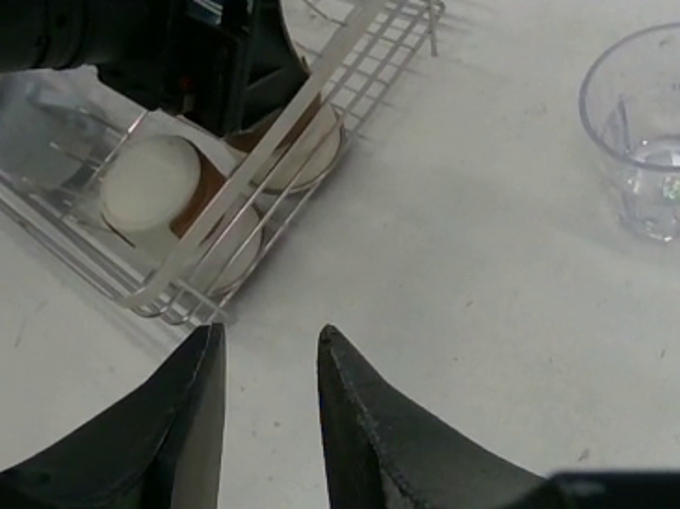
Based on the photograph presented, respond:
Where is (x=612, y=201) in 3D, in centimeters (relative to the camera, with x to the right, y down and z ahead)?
(15.1, -3.0, 42.2)

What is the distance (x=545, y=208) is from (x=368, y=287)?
112mm

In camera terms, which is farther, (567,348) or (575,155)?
(575,155)

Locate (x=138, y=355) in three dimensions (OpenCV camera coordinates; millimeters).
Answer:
(-137, 69, 488)

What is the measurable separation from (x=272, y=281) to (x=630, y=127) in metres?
0.230

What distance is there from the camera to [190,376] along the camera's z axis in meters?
0.109

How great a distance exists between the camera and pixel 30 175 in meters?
0.522

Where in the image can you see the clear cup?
[679,127]

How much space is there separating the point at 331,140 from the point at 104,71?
15.2cm

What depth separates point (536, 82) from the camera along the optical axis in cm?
47.3

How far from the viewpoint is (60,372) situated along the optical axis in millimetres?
505

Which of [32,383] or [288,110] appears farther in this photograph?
[32,383]

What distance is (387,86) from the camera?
0.513 m

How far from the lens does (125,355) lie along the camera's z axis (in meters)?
0.492

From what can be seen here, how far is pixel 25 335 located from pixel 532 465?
369 mm

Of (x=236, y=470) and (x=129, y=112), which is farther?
(x=129, y=112)

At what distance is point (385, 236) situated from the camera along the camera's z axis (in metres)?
0.462

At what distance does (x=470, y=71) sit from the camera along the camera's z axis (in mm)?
494
